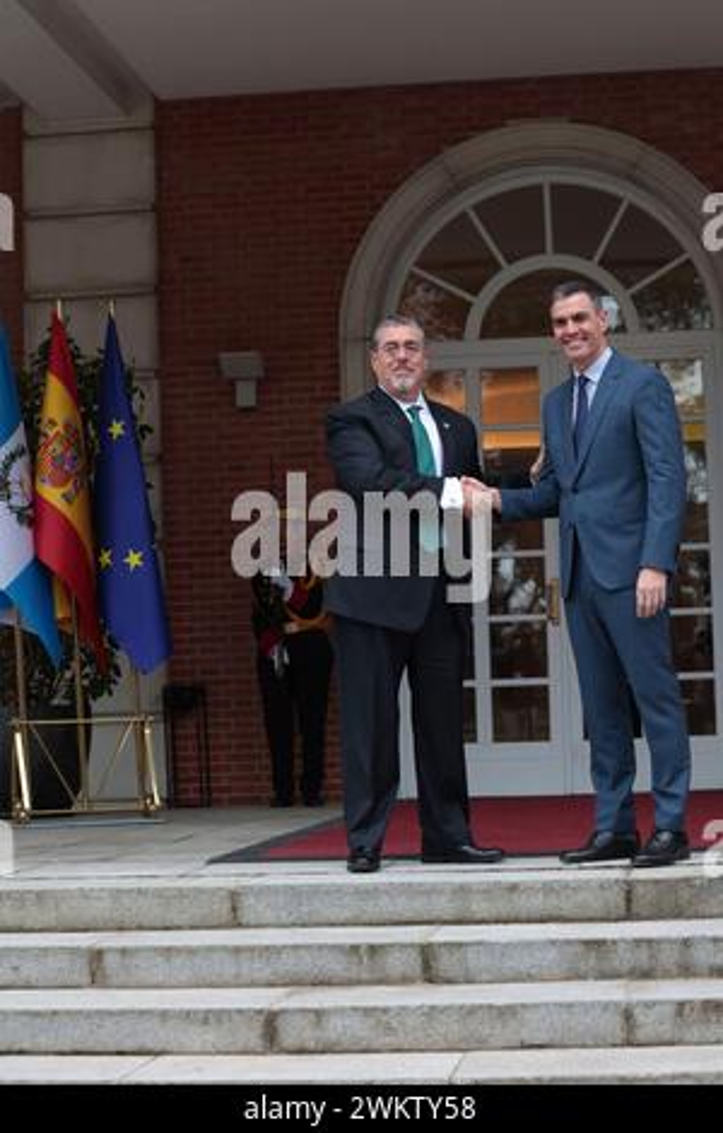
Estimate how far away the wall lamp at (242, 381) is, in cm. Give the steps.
Edge pixels: (240, 350), (240, 410)
Physical size ≈ 33.3 cm
Size in the image = 410 − 350 = 60 px
Focal length ≈ 2000 px
Distance = focal length × physical size / size in the image = 2000 × 33.3 / 60 = 1110.0 cm
